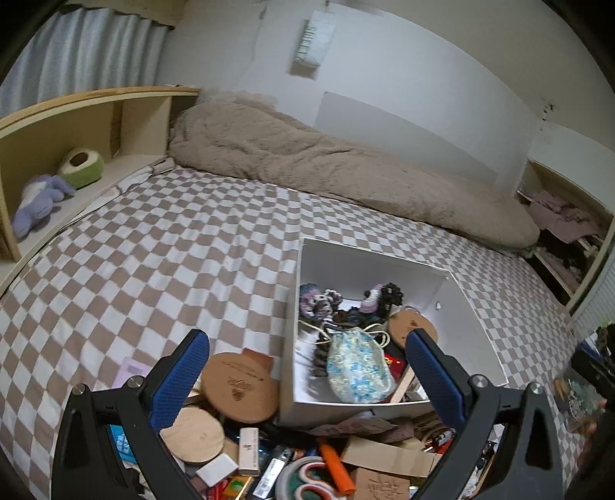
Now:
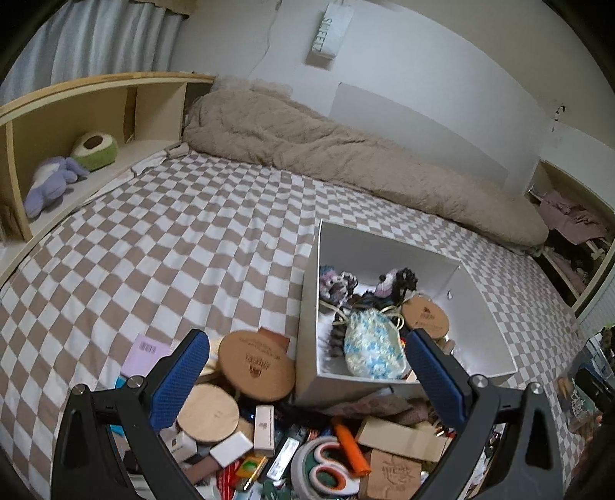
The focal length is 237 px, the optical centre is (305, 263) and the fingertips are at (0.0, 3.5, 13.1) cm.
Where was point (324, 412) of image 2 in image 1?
[308, 432]
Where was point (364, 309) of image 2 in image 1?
[348, 328]
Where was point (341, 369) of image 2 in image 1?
[325, 388]
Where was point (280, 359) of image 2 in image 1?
[264, 381]
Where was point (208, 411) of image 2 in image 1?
[194, 433]
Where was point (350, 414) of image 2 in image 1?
[334, 434]
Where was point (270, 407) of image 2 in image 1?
[254, 429]
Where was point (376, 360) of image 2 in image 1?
[360, 381]
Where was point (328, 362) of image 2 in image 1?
[313, 381]
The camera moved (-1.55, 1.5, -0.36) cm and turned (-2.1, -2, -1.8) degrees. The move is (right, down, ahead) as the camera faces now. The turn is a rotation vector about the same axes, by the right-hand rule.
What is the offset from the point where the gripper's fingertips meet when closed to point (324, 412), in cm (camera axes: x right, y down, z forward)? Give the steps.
Same point in image 1: (308, 432)
Lens distortion: too large to triangulate
Depth ≈ 22.0 cm
Right of the camera ≈ 2.1 cm
Down from the camera ≈ 16.3 cm
Offset = (right, down, depth) - fingertips = (2.1, 16.3, 22.0) - (0.0, 3.5, 13.1) = (2.1, 12.8, 8.9) cm
Would the fingertips close on that exact spot? no
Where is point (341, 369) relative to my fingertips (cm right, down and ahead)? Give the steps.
Same point in image 1: (325, 388)
Lens distortion: too large to triangulate
Depth ≈ 29.8 cm
Right of the camera ≈ 4.9 cm
Down from the camera ≈ 14.4 cm
Offset = (right, down, depth) - fingertips = (4.9, 14.4, 29.8) - (0.0, 3.5, 13.1) = (4.9, 10.9, 16.7) cm
Would the fingertips close on that exact spot? no
